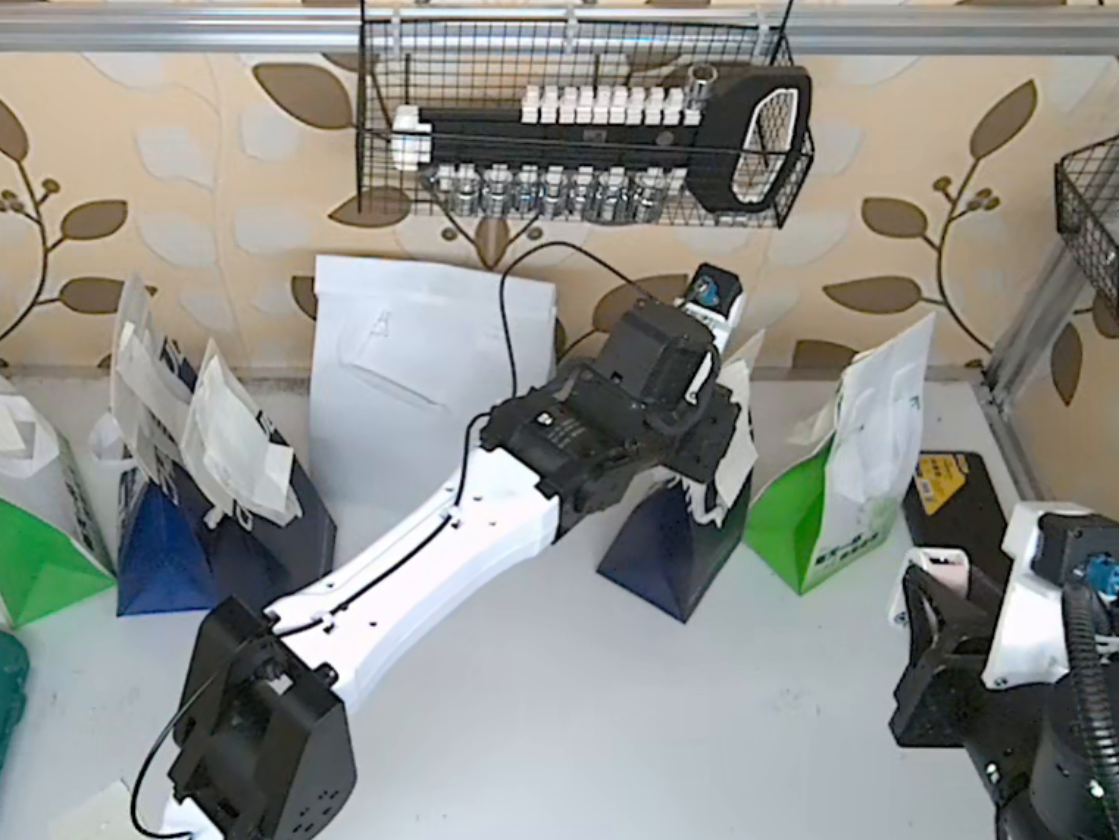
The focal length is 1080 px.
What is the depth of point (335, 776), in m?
0.584
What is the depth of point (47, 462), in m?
0.976
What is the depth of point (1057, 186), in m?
0.880
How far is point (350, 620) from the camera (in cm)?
57.7
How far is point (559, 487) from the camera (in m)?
0.629
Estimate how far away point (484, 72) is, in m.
0.951
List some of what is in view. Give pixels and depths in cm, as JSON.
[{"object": "blue white Cheerful bag", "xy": [166, 561], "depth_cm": 100.8}, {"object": "black socket set holder", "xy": [733, 137], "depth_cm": 84.7}]
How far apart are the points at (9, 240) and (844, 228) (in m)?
0.863
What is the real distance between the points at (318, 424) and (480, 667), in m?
0.297
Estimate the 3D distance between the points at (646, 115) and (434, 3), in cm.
23.0
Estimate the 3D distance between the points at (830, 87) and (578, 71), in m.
0.239
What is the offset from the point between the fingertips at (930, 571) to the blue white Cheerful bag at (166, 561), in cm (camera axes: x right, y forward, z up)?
-53.0, 38.5, -2.2
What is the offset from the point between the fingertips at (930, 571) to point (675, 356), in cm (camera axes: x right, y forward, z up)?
-13.5, 4.8, 12.9
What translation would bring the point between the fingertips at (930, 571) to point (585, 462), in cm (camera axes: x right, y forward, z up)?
-19.6, 1.6, 6.3
